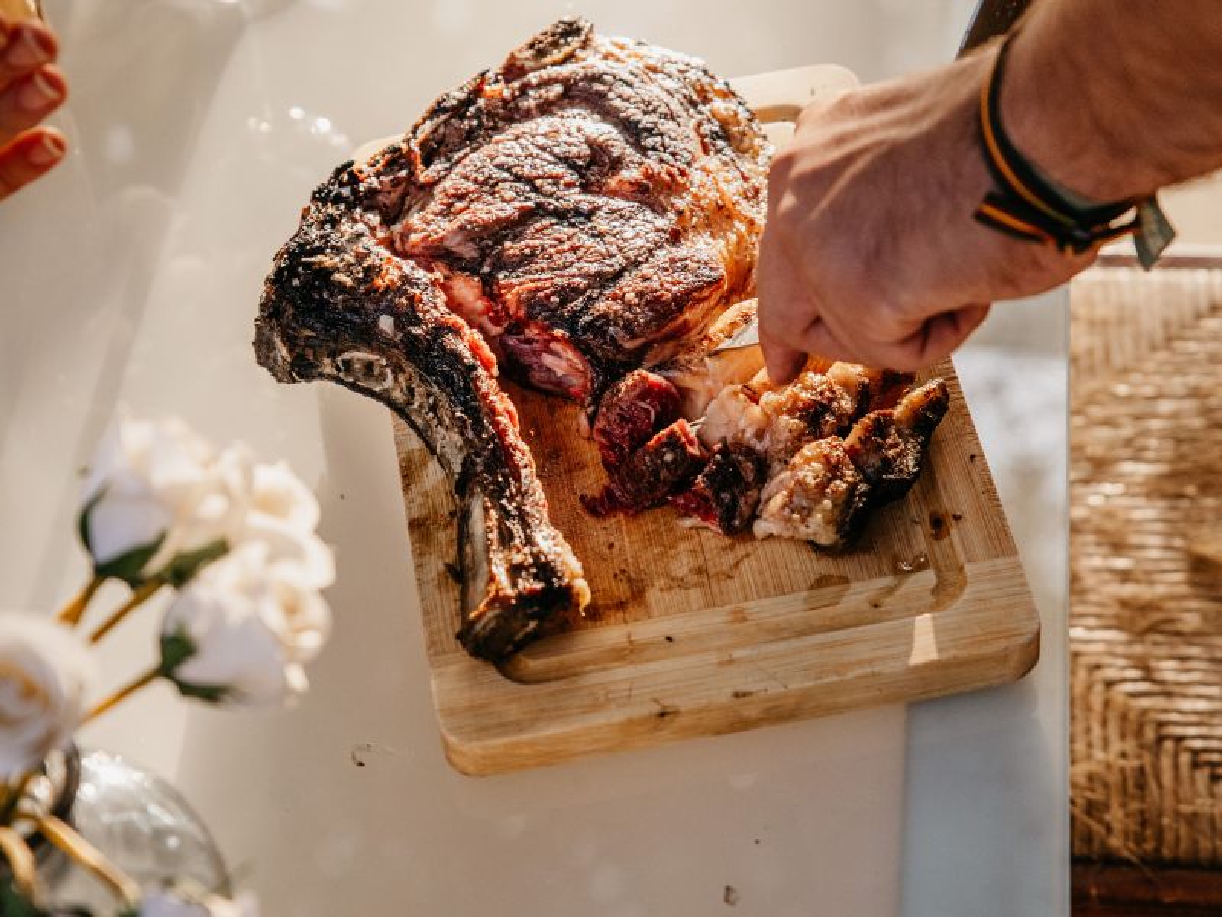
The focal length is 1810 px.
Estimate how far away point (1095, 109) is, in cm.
73.3
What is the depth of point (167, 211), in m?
1.087
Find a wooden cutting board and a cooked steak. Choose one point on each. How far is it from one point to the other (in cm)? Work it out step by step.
Wooden cutting board: pixel (724, 592), depth ~ 90.7 cm
Cooked steak: pixel (526, 277), depth ~ 94.0 cm
Offset across the image ~ 19.0 cm
Depth offset = 94.0 - 90.7 = 3.3 cm
Total distance = sqrt(offset across the image**2 + depth offset**2) = sqrt(19.0**2 + 3.3**2) = 19.3 cm
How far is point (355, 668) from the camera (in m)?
0.942
